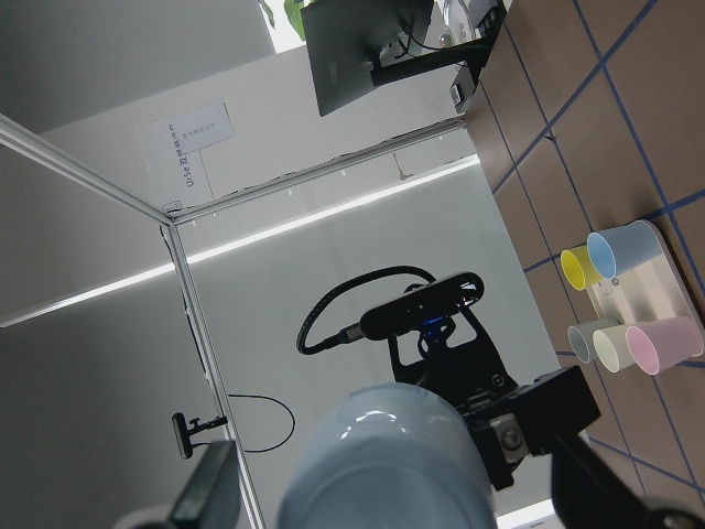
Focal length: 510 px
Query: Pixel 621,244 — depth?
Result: approximately 0.750m
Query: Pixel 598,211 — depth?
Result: approximately 0.914m
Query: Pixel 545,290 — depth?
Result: approximately 1.308m
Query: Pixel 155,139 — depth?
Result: approximately 2.749m
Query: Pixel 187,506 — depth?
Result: approximately 0.113m
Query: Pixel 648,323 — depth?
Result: approximately 0.755m
